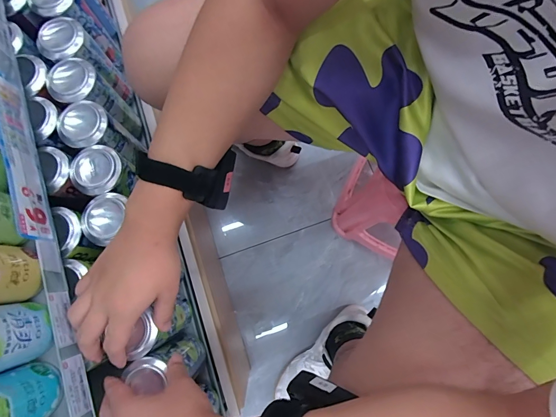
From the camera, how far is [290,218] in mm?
875

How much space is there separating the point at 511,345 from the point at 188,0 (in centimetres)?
46.7

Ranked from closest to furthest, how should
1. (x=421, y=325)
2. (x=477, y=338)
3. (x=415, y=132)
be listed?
1. (x=477, y=338)
2. (x=421, y=325)
3. (x=415, y=132)

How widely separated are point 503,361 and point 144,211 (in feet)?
1.14

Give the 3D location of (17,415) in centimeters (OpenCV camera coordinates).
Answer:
(-21.2, 16.9, 26.6)

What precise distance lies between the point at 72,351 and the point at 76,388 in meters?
0.04

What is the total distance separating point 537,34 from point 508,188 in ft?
0.39

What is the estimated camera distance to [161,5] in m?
0.36

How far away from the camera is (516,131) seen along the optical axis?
0.884 feet

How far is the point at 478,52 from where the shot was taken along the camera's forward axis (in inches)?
10.74

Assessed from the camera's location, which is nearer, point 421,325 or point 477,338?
point 477,338

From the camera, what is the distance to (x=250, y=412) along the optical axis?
78.0 cm

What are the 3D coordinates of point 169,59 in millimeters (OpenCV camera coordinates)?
(-118, -161, 354)

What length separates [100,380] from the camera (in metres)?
0.37

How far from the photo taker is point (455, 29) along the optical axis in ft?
0.90

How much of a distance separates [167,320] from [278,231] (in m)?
0.52

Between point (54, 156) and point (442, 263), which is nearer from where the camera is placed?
point (442, 263)

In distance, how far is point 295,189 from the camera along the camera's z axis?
2.931 feet

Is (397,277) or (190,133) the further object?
(397,277)

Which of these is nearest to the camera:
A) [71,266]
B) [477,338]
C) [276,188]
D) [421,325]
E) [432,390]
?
[432,390]

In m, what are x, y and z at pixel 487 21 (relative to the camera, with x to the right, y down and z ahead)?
(0.159, -0.142, 0.248)

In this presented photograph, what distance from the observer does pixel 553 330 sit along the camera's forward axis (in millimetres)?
293
